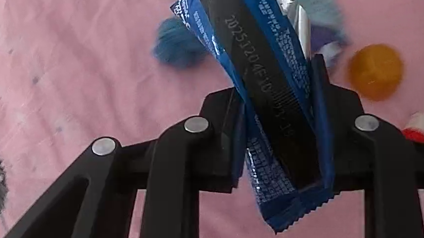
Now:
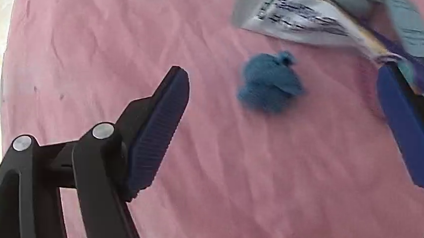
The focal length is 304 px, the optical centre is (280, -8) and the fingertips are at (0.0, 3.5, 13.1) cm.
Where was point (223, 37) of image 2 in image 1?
[149, 4]
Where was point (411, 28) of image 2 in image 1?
out of view
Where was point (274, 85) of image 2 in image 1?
[179, 42]
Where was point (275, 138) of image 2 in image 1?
[183, 91]
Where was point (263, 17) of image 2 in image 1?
out of view
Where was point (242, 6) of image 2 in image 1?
out of view
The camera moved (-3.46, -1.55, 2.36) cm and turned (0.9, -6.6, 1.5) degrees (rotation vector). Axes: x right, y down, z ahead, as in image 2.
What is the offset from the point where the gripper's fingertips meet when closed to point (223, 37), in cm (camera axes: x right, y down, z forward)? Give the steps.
Same point in image 1: (149, 4)
Lens distortion: too large to triangulate
Estimated depth ≈ 19.1 cm
Right of the camera = (x - centre x) * depth / focal length = (223 - 280) * 19.1 / 304 = -3.6 cm
Down from the camera = (y - centre y) * depth / focal length = (37 - (-8)) * 19.1 / 304 = 2.8 cm
From the fingertips = (right, down, depth) - fingertips = (-3.6, 2.8, 19.1) - (0.0, 3.5, 13.1) = (-3.6, -0.7, 6.0) cm
Between the fingers? no
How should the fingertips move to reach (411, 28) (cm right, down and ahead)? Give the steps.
Same point in image 1: out of view, so can't triangulate
Estimated depth ≈ 17.0 cm
Right of the camera ≈ 7.9 cm
Down from the camera ≈ 2.2 cm
From the fingertips = (right, down, depth) - fingertips = (7.9, 2.2, 17.0) - (0.0, 3.5, 13.1) = (7.9, -1.3, 3.9) cm
Between the fingers? no
